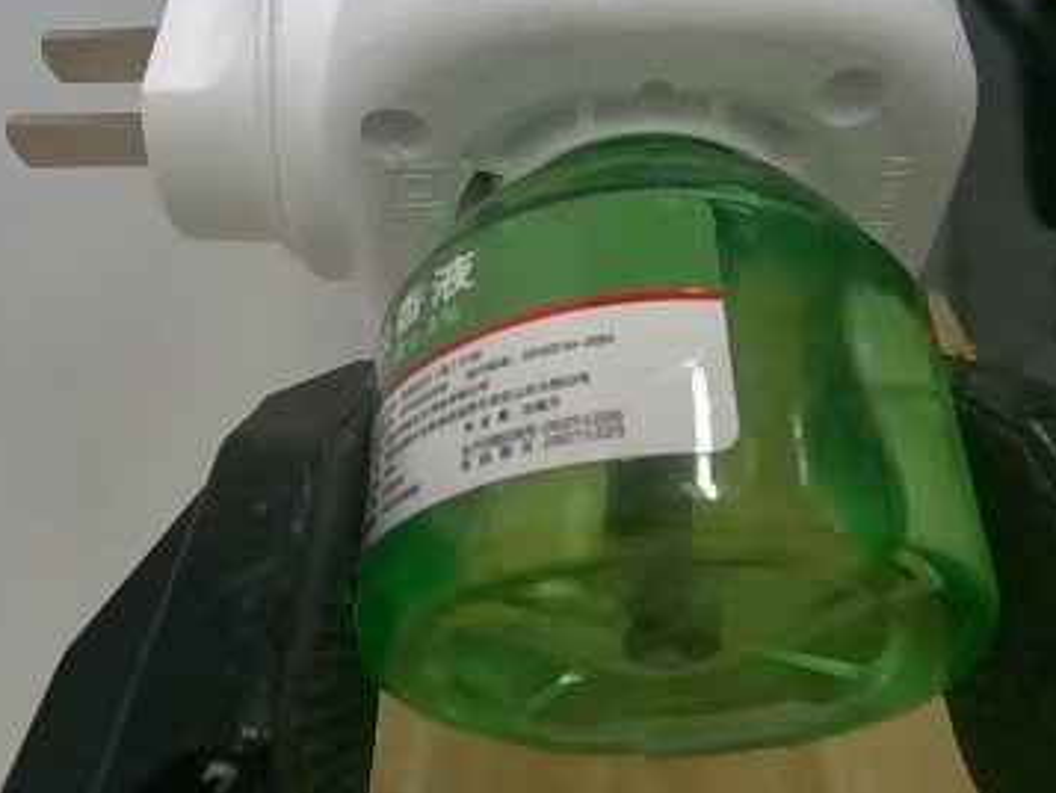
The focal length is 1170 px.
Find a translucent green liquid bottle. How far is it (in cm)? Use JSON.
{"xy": [672, 510], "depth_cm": 6.3}
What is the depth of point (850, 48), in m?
0.086
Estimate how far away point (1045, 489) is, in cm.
7.0
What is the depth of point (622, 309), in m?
0.069
